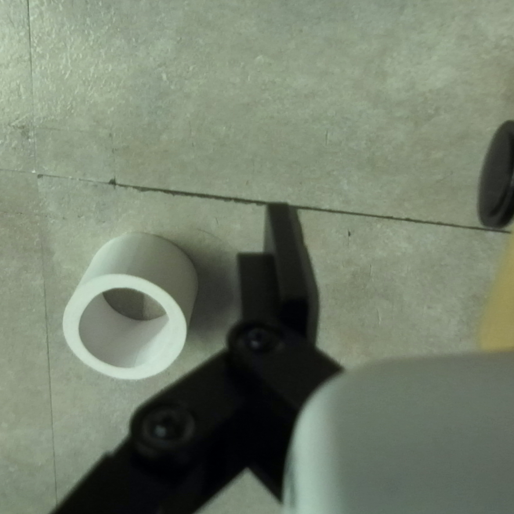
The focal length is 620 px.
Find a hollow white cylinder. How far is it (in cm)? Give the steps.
Position in the image: (127, 348)
Edges: (101, 372), (167, 240)
Apparent size = √((167 - 101)² + (372 - 240)²) = 148 px
Real size ≈ 7.6 cm
Depth = focal length × real size / apparent size = 620 × 7.6 / 148 = 31.8 cm
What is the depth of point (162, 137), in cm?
30.3
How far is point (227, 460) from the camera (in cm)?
10.3
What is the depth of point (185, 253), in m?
0.33
